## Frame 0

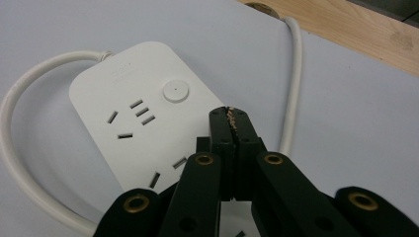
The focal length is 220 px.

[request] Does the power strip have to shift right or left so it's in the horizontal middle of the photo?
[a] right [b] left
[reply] a
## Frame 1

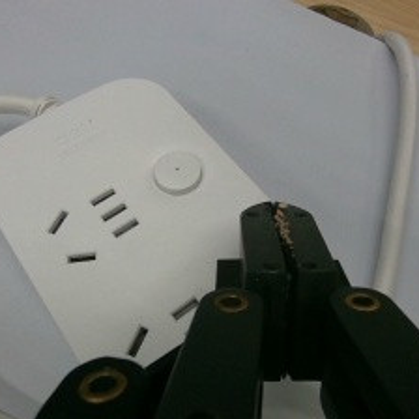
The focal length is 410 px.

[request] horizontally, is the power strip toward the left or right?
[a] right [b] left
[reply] b
